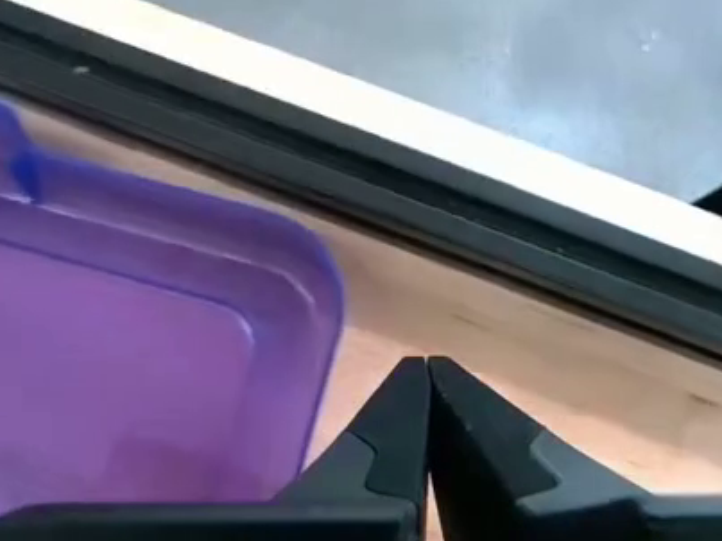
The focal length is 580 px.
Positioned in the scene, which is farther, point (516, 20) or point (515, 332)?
point (516, 20)

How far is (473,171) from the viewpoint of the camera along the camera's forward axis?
0.15 meters

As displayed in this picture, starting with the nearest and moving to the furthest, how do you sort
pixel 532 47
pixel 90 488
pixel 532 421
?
pixel 532 421, pixel 90 488, pixel 532 47

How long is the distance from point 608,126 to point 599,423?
3.316 feet

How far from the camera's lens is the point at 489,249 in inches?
5.42

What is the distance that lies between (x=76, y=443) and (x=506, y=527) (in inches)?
4.66

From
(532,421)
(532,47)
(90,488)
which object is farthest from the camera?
(532,47)

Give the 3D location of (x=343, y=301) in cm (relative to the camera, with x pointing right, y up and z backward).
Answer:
(-0.5, -0.8, -15.2)

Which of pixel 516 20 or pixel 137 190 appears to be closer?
pixel 137 190

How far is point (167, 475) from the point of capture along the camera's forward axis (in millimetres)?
141

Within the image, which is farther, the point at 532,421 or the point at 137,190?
the point at 137,190

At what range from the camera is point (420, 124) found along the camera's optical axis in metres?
0.16

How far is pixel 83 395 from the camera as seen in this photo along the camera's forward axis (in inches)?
5.71

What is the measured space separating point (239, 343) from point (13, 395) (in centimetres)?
5.6

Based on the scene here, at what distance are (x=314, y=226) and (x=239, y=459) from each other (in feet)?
0.20

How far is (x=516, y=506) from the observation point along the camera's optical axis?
57 millimetres

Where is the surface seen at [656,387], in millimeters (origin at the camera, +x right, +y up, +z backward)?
(78, -31, -150)

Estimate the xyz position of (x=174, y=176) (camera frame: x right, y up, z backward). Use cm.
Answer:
(-4.9, 2.5, -15.6)

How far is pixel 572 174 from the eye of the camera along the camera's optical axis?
0.517 feet

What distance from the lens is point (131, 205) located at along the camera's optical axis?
0.15 meters

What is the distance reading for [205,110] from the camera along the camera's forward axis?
0.15 meters

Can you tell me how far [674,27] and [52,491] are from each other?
1.28 m
